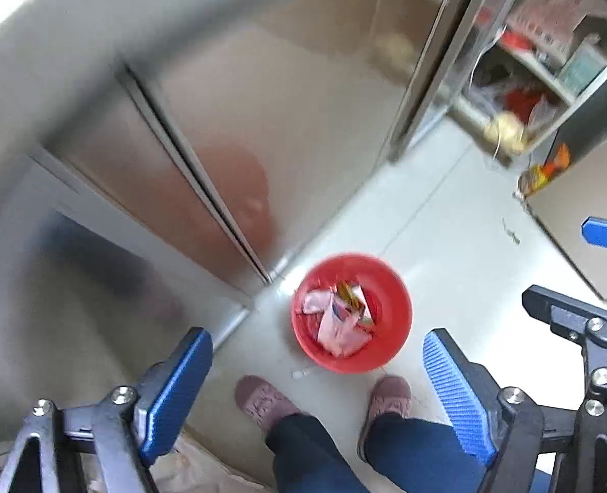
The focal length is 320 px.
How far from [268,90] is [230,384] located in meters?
0.68

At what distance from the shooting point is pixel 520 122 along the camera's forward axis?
0.71 m

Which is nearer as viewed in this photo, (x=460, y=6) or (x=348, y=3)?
(x=348, y=3)

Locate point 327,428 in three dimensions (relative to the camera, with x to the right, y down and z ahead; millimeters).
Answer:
(55, 440, 658)

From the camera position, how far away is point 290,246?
2.031 ft

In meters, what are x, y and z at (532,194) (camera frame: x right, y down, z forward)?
(0.705, -0.159, 0.760)

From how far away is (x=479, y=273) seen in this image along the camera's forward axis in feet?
2.50

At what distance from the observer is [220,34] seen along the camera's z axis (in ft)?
0.36

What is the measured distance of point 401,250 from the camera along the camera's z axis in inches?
30.57

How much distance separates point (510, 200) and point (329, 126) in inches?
31.94

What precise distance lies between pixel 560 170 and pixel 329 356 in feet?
2.66

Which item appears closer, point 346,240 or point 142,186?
point 142,186

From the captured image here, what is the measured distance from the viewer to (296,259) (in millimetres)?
765

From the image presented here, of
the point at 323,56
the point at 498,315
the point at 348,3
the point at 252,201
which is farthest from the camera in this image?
the point at 498,315

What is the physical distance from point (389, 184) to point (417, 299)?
321mm

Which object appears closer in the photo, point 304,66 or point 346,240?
point 304,66

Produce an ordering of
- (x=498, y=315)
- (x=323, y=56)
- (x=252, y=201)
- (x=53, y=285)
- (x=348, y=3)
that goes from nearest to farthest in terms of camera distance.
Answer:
(x=53, y=285), (x=348, y=3), (x=323, y=56), (x=252, y=201), (x=498, y=315)

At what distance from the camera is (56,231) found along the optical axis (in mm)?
108

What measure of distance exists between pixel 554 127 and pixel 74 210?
0.96 meters

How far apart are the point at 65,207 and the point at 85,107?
0.153ft

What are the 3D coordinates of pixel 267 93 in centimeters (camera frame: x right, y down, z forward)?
(-2.4, -9.7, 17.9)

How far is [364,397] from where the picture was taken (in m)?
0.68

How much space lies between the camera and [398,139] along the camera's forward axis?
70.6 centimetres
